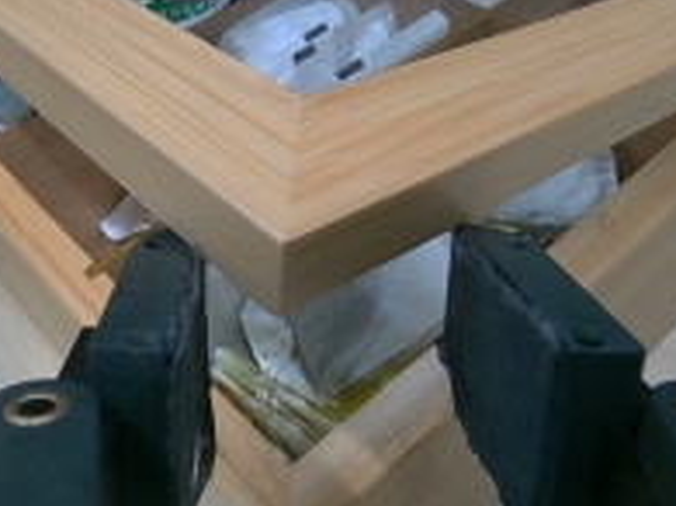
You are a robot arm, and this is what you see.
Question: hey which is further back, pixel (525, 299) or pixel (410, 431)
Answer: Pixel (410, 431)

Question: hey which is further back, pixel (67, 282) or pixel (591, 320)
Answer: Pixel (67, 282)

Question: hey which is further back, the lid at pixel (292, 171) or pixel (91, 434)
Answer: The lid at pixel (292, 171)

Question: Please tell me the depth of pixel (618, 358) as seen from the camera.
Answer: Around 2.8 in

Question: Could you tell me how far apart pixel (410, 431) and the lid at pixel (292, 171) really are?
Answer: Around 2.7 in

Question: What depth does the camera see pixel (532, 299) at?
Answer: Around 3.1 in

